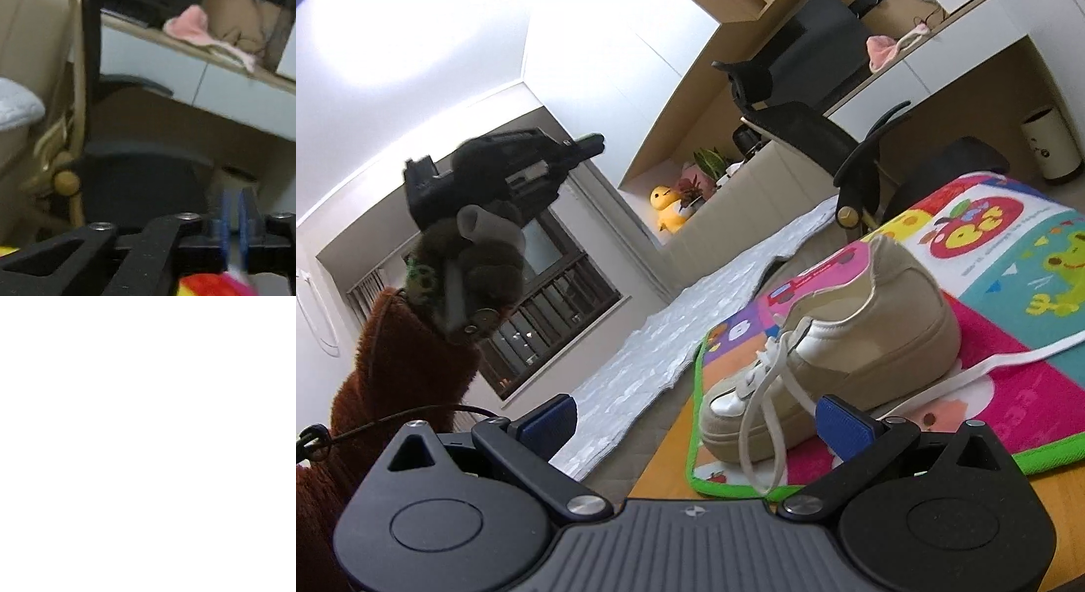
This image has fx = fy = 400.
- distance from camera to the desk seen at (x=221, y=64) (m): 1.26
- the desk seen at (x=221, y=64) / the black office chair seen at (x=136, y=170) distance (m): 0.45
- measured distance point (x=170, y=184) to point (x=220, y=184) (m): 0.69
